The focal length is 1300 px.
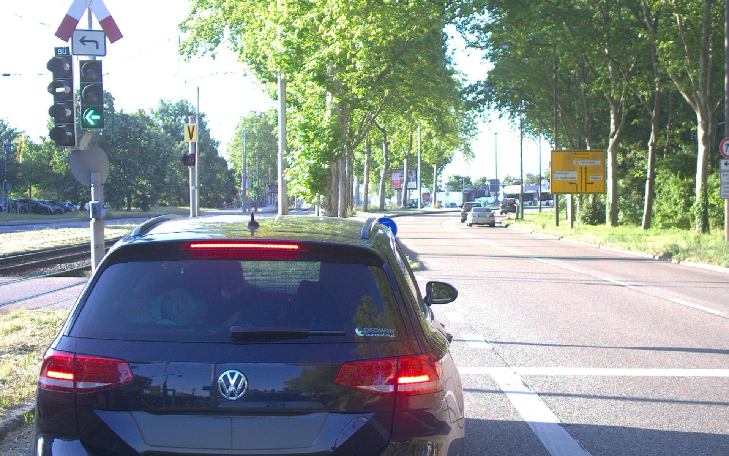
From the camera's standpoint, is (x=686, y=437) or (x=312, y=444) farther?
(x=686, y=437)

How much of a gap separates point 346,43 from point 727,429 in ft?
93.5

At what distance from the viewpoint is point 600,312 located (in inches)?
739

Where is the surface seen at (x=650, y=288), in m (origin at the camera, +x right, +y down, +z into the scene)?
(5.38, 1.22, 24.28)

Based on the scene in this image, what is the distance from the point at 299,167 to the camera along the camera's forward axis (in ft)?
134

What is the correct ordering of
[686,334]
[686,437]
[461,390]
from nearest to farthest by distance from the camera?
[461,390], [686,437], [686,334]

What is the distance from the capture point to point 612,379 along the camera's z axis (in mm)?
11367

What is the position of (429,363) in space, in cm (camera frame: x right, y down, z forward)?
(25, 51, 473)

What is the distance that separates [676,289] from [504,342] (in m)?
10.8

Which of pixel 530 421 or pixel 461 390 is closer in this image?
pixel 461 390

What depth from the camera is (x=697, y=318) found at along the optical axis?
17.9m

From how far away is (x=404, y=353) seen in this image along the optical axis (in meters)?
4.86

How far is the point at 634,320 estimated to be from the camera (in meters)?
17.3

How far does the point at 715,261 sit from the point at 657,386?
78.8ft

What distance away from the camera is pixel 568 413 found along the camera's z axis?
9658mm

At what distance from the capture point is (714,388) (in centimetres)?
1112

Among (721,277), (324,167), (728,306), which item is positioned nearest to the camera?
(728,306)

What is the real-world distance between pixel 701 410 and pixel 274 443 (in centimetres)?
581

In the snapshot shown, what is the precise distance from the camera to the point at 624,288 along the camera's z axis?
24.3m

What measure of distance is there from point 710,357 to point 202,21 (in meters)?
54.5

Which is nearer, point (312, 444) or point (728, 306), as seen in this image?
point (312, 444)

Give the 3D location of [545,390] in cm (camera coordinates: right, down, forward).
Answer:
(150, 135, 1063)

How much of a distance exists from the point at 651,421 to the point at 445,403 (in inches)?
183
